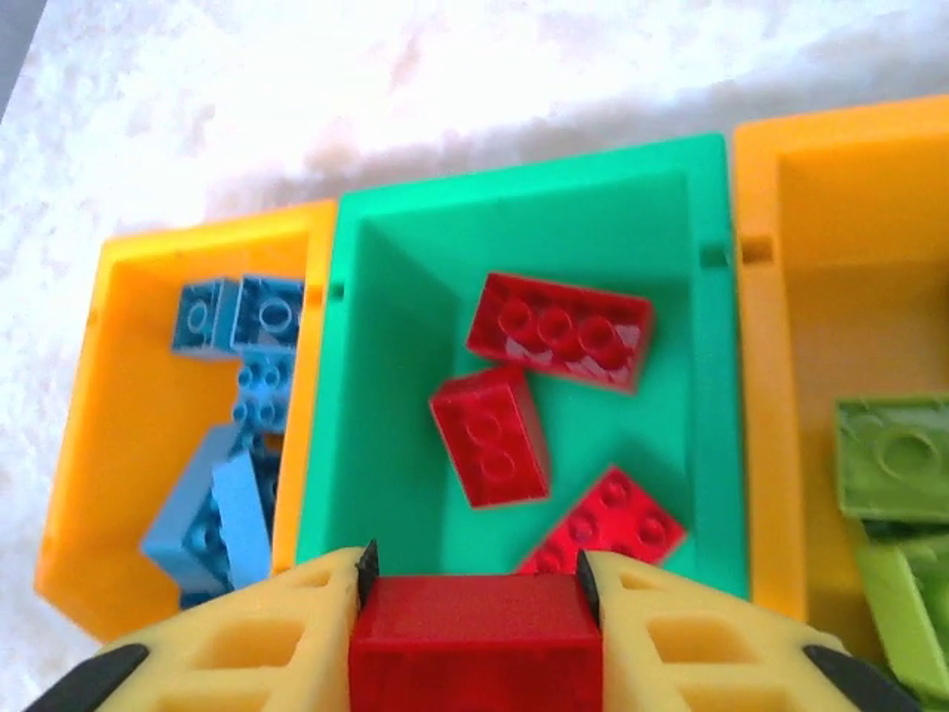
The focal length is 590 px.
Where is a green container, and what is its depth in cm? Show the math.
Pixel: (630, 221)
Endpoints: (323, 339), (736, 366)
Apparent size = √((736 − 323)² + (366 − 339)²) = 414 px
Real size ≈ 11.9 cm
Depth = focal length × real size ÷ apparent size = 590 × 11.9 ÷ 414 = 17.0 cm
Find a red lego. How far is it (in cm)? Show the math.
Pixel: (485, 411)
Endpoints: (472, 376), (514, 501)
Apparent size = √((514 − 472)² + (501 − 376)²) = 132 px
Real size ≈ 4.9 cm
Depth = focal length × real size ÷ apparent size = 590 × 4.9 ÷ 132 = 21.9 cm
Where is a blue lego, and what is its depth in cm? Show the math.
Pixel: (209, 303)
Endpoints: (202, 357), (209, 281)
Apparent size = √((209 − 202)² + (357 − 281)²) = 76 px
Real size ≈ 3.3 cm
Depth = focal length × real size ÷ apparent size = 590 × 3.3 ÷ 76 = 25.6 cm
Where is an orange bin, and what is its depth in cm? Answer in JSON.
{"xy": [841, 192], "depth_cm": 15.6}
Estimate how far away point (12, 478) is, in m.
0.362
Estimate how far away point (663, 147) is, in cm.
15.5
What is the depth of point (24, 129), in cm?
44.9
